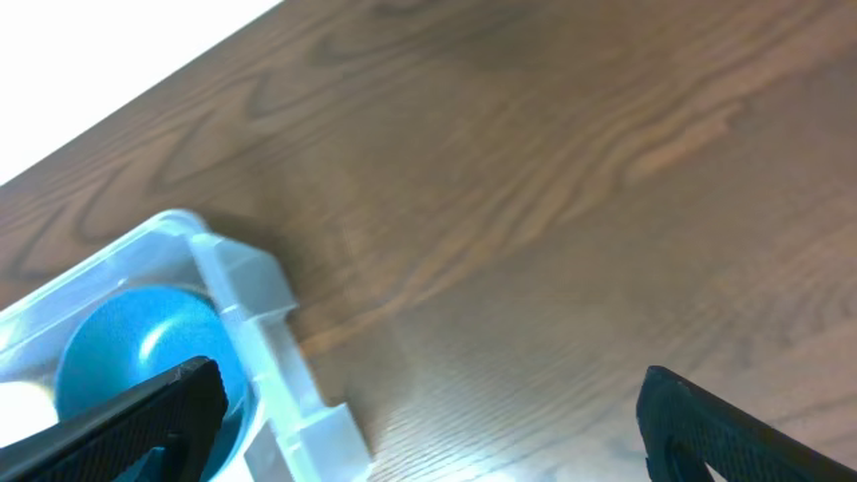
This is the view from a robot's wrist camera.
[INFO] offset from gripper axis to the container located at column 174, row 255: Left 21cm, down 9cm
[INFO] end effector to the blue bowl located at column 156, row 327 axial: 25cm
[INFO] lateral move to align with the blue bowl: Left 25cm
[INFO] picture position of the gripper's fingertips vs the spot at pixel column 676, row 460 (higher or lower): Higher
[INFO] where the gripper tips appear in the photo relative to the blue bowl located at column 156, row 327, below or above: Below
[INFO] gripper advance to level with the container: 24cm
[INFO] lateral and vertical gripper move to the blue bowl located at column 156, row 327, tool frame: Left 25cm, down 17cm
